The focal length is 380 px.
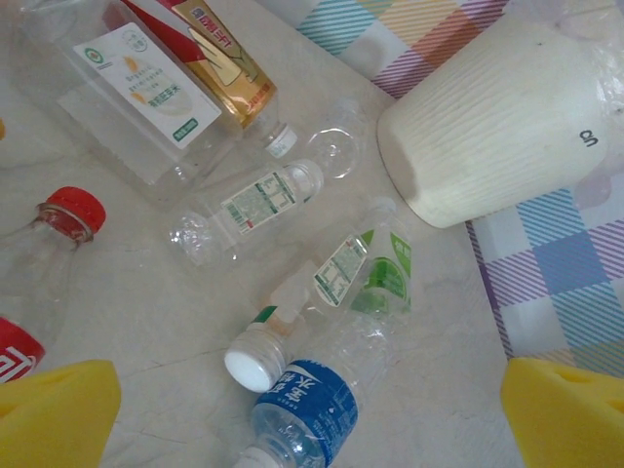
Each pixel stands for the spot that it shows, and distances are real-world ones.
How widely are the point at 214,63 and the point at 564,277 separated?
64.2cm

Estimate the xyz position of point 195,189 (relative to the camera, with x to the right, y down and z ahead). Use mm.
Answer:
(-76, -31, 263)

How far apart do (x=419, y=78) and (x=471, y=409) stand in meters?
0.539

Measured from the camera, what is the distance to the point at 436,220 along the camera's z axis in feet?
1.921

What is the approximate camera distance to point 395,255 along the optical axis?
0.387 meters

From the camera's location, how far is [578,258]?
628 mm

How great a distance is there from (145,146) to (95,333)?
4.82 inches

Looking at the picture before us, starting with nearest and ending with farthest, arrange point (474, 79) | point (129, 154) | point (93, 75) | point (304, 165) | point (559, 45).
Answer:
point (93, 75) < point (129, 154) < point (304, 165) < point (559, 45) < point (474, 79)

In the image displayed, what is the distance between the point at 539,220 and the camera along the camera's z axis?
682 millimetres

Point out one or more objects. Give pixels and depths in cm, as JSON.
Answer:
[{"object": "blue-label bottle", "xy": [303, 410], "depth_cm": 23.9}]

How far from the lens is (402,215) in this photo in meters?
0.549

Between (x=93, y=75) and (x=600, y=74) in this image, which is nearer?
(x=93, y=75)

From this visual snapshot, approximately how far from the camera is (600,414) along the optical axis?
0.211 feet

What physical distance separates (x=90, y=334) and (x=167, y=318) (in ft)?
0.161

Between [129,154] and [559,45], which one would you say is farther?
[559,45]

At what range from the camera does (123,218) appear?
267 millimetres

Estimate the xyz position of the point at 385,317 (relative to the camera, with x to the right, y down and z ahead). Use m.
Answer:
(0.071, 0.074, 0.343)

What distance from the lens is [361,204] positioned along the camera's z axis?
0.485m
